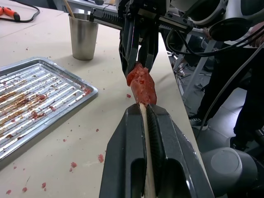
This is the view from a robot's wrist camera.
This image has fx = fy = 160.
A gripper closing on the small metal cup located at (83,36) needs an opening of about 55 millimetres.
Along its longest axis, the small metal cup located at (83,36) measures 100 millimetres.
